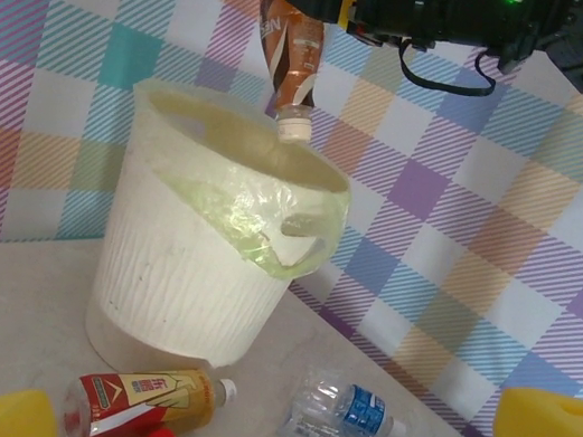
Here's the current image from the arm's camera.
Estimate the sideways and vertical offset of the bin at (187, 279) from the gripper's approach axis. 83 millimeters to the left; 152 millimeters down.
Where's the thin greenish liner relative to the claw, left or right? Left.
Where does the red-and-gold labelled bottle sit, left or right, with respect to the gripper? Left.
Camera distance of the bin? 445 millimeters.
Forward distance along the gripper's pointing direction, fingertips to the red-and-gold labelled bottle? 238 millimeters.
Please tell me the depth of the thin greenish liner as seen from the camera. 409 millimeters.
